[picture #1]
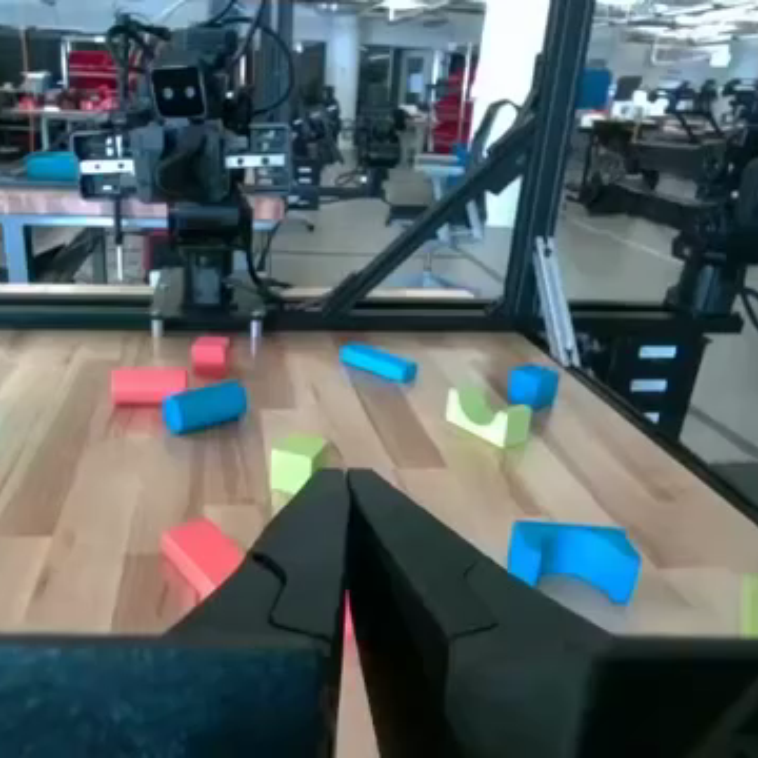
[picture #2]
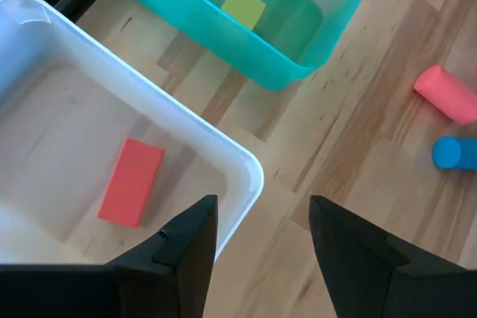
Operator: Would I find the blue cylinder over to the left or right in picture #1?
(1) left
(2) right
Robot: 1
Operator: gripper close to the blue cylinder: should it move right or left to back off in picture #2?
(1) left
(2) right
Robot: 1
